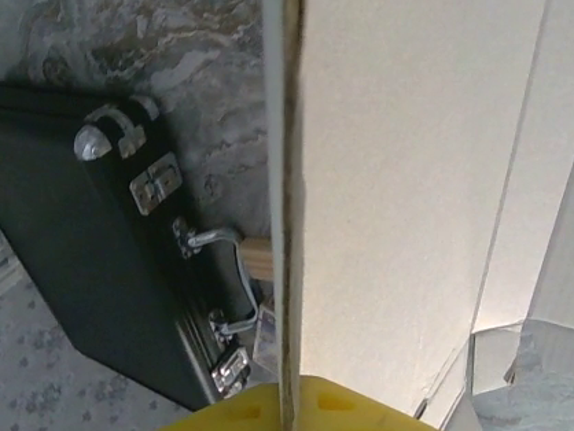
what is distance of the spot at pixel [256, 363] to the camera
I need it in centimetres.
about 49 cm
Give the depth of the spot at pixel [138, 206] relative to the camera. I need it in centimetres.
about 35 cm
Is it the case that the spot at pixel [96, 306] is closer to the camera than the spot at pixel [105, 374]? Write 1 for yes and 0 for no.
1
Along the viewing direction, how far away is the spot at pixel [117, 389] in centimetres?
about 74 cm
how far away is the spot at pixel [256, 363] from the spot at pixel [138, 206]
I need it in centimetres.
about 21 cm
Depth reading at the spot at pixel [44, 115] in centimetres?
about 34 cm
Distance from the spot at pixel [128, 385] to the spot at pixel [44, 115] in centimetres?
about 50 cm
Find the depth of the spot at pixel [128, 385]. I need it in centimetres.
about 74 cm
